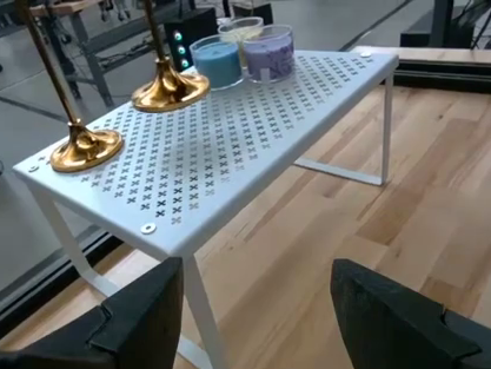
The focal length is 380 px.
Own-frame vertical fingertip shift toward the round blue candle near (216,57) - up
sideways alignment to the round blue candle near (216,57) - 1.9 centimetres left
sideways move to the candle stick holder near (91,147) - 12.8 centimetres left
